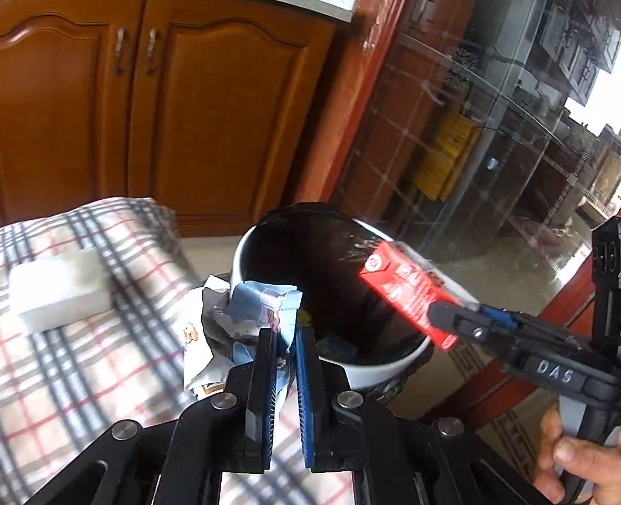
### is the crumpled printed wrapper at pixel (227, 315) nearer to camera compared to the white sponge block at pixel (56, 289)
Yes

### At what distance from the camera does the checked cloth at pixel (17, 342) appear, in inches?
7 inches

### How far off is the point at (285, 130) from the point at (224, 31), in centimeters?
31 centimeters

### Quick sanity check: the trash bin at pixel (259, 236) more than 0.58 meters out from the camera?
No

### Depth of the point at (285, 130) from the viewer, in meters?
0.82 meters

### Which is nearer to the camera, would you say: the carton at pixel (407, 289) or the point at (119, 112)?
The carton at pixel (407, 289)

